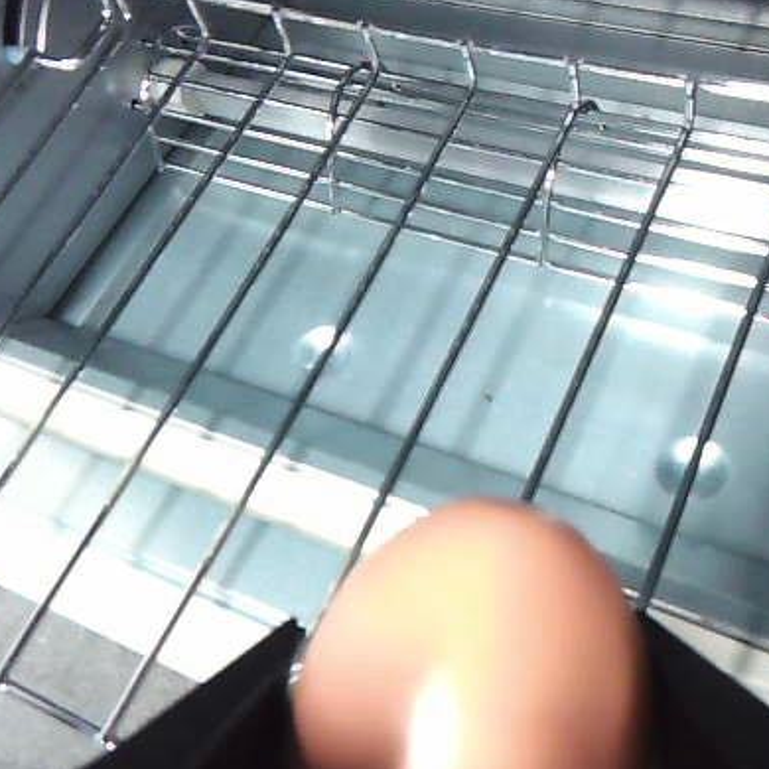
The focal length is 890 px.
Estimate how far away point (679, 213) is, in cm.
22.7
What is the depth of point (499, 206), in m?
0.245
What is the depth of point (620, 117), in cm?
22.9
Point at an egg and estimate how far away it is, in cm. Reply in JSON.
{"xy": [472, 728], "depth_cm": 8.4}
